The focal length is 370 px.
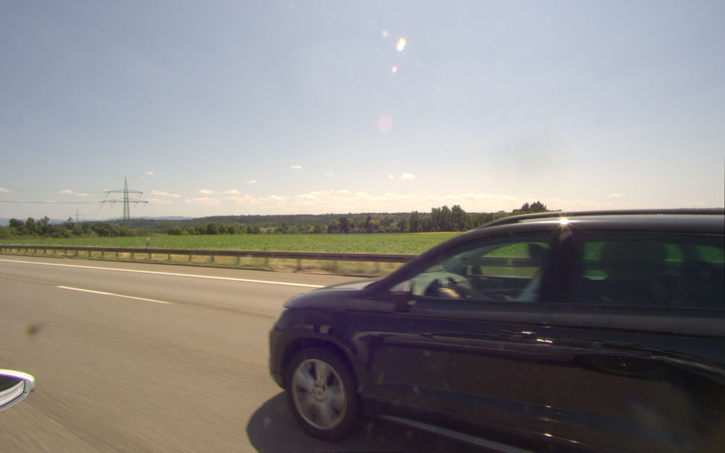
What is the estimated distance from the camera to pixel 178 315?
23.2 feet

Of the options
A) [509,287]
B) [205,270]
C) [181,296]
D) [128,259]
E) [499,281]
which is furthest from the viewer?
[128,259]

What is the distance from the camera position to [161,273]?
14.9 metres

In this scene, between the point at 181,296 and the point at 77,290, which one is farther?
the point at 77,290

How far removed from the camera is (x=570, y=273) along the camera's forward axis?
202cm

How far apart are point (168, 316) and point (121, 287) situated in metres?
5.36

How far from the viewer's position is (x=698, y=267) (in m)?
1.90

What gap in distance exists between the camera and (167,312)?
7.38 metres

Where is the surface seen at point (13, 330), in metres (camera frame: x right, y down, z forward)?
(-5.60, 1.49, 5.93)

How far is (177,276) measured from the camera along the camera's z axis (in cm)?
1383

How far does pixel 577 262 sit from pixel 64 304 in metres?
10.0

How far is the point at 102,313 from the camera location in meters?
7.23

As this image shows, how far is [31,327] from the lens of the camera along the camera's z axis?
6.18 metres

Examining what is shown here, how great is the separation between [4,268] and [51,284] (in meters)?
8.93

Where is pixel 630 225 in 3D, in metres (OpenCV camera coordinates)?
(1.68, -0.05, 2.33)

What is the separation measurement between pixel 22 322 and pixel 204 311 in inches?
115

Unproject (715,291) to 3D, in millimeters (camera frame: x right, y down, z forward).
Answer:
(1789, 285, 1881)

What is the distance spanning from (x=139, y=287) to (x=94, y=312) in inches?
153

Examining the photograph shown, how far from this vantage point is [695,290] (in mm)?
1917

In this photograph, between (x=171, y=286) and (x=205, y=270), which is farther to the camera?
(x=205, y=270)

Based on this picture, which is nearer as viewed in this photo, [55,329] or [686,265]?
[686,265]

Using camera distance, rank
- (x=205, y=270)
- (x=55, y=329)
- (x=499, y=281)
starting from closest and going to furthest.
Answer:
(x=499, y=281), (x=55, y=329), (x=205, y=270)

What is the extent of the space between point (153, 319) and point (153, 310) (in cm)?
95
